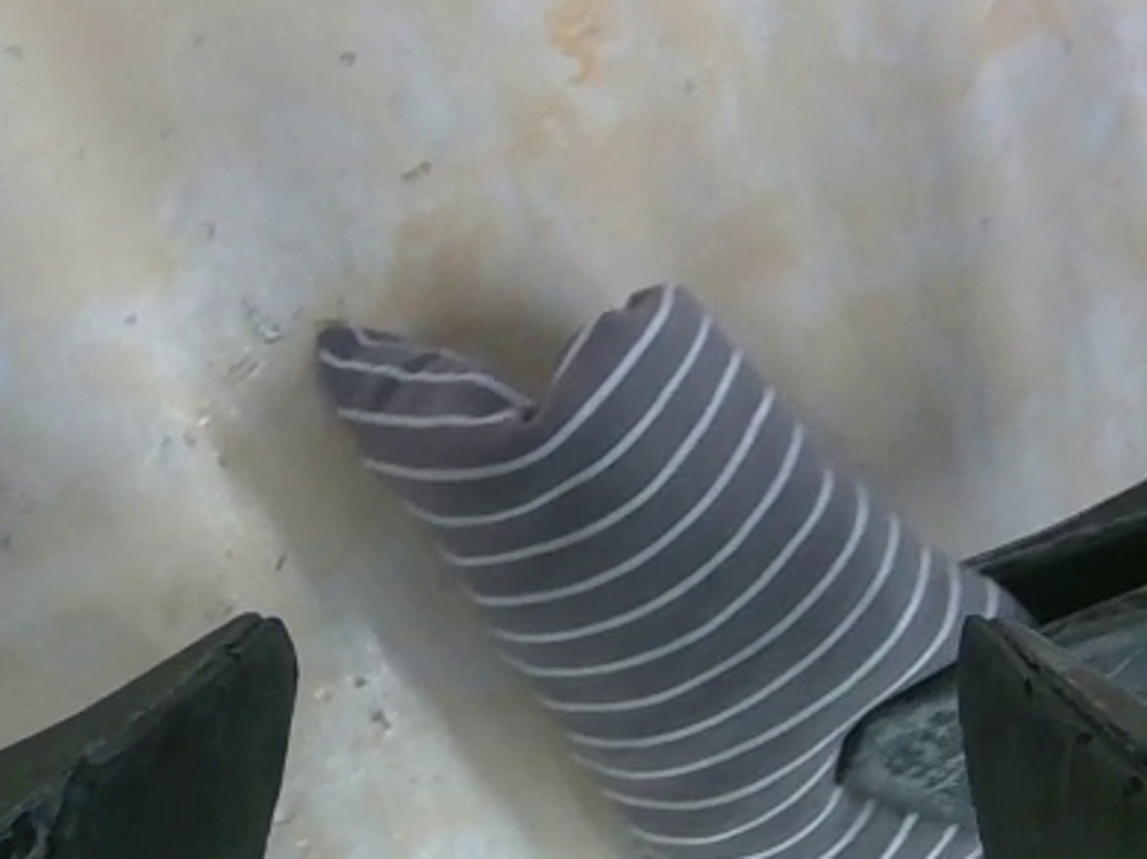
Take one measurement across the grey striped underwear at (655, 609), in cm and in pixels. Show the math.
True size ≈ 5.0 cm
Opposite edges: (542, 689), (847, 475)
Apparent size = √((847 − 542)² + (689 − 475)²) = 373 px
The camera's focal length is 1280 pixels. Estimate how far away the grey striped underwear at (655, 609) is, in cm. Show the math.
Depth = focal length × true size / apparent size = 1280 × 5.0 / 373 = 17.2 cm
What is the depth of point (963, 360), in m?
0.262
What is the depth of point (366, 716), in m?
0.184
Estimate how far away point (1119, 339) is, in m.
0.295
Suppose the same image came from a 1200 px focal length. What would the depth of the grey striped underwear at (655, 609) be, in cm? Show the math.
Depth = focal length × true size / apparent size = 1200 × 5.0 / 373 = 16.1 cm
